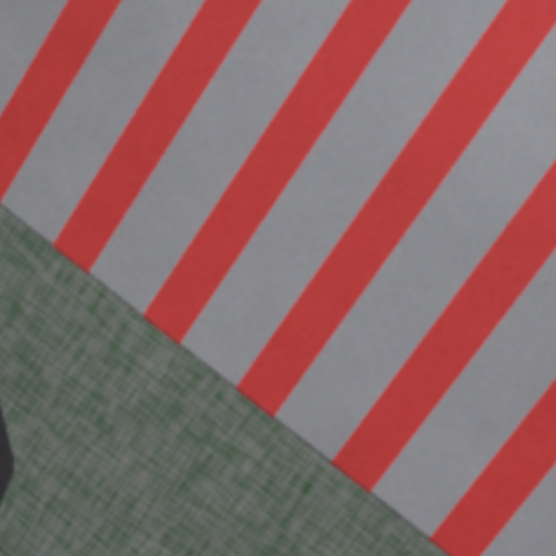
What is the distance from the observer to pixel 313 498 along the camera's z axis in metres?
1.163

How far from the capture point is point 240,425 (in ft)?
3.838

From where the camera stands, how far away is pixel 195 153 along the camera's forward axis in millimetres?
219

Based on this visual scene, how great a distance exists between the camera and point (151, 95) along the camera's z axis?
0.717 ft

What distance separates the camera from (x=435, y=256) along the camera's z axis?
206mm

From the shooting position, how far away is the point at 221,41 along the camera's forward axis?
0.210 metres

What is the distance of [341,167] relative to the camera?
8.20 inches
